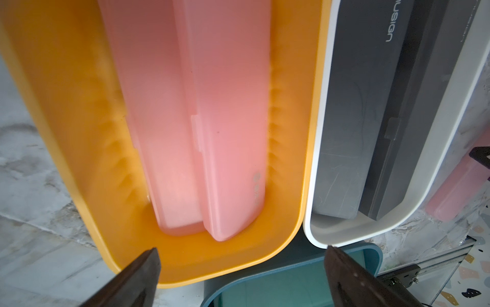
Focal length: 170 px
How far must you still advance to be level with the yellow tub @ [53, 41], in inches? 2.1 in
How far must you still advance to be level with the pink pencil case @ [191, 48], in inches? 2.8 in
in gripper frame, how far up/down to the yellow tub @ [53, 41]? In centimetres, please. 10.1 cm up
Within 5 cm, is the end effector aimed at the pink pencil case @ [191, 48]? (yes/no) no
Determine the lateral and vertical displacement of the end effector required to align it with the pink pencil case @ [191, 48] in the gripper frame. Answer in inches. 1.3 in to the left; 3.9 in up
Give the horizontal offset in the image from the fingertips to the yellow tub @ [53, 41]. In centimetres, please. 10.8 cm to the left
